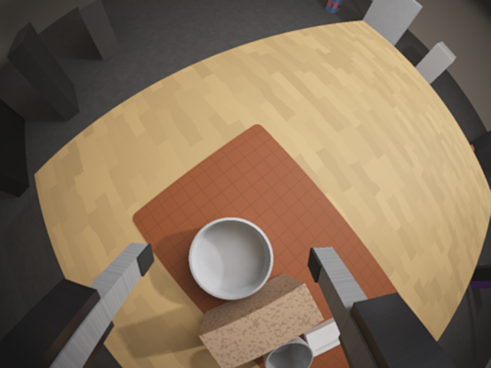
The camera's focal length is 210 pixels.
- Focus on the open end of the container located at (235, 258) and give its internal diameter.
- 10.4 centimeters
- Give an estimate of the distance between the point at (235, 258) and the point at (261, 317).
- 11.1 centimeters
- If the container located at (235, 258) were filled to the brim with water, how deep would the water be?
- 4.1 centimeters
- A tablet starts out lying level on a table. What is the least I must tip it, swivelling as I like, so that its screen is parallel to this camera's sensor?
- 17 deg
